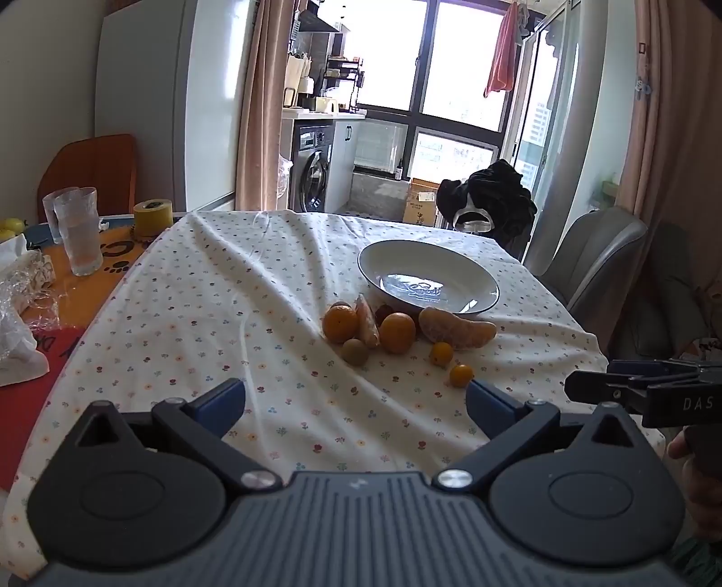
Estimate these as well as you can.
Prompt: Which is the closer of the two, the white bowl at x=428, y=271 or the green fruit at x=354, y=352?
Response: The green fruit.

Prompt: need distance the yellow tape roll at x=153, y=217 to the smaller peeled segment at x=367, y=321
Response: 44.9 centimeters.

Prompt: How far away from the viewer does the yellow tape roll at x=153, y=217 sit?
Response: 51.3 centimeters.

